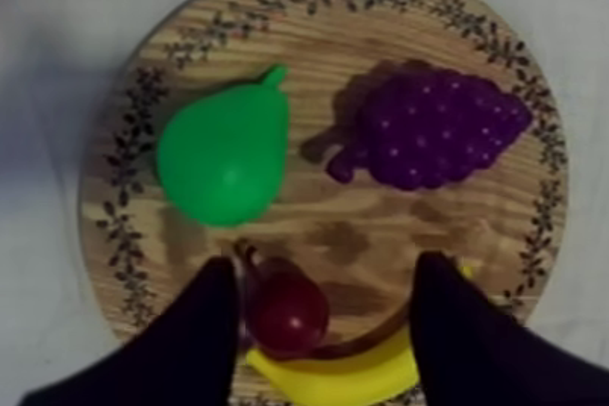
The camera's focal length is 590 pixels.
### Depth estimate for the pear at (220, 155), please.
29.5 cm

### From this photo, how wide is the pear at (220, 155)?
7.2 cm

